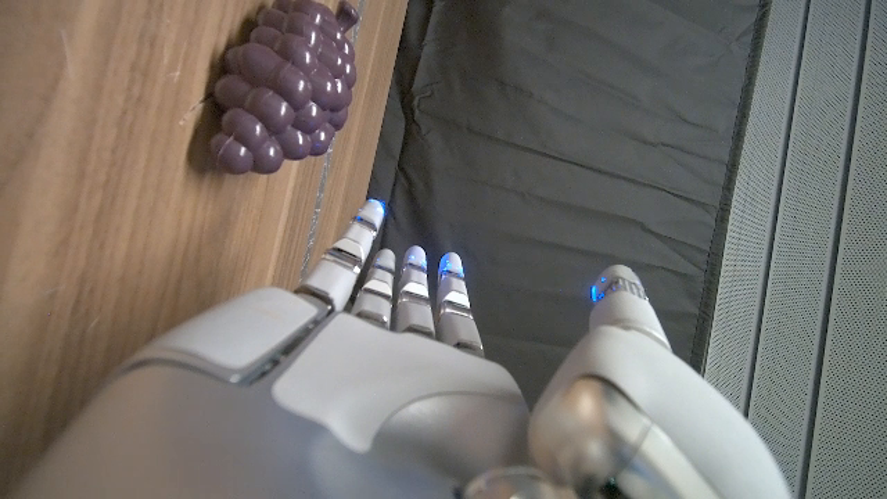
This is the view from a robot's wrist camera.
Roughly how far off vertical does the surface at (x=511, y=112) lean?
1°
